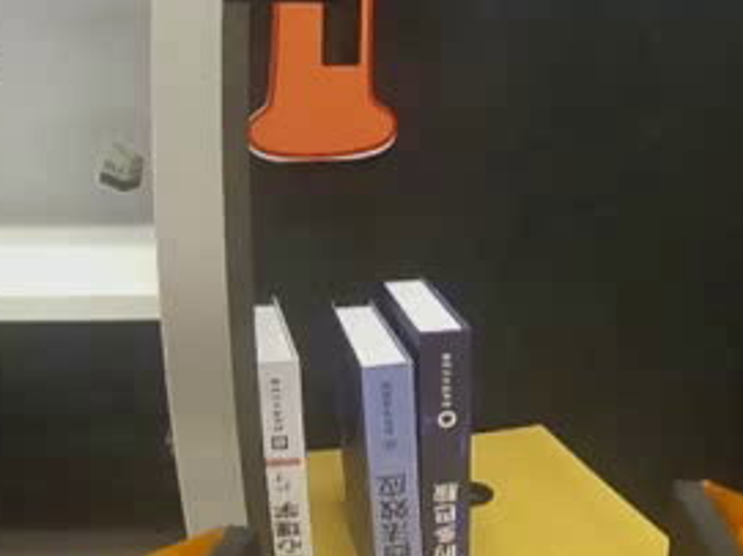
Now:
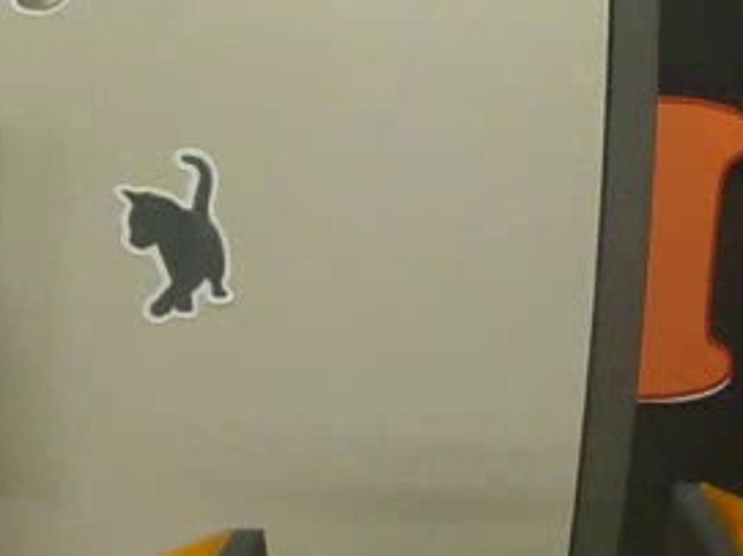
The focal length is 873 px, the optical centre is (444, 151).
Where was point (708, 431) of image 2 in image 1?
[382, 194]
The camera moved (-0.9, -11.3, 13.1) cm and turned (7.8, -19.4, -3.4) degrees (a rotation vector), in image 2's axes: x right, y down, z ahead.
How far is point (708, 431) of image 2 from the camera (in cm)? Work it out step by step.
Same point in image 1: (382, 194)
Lens distortion: too large to triangulate
Estimated depth: about 74.8 cm
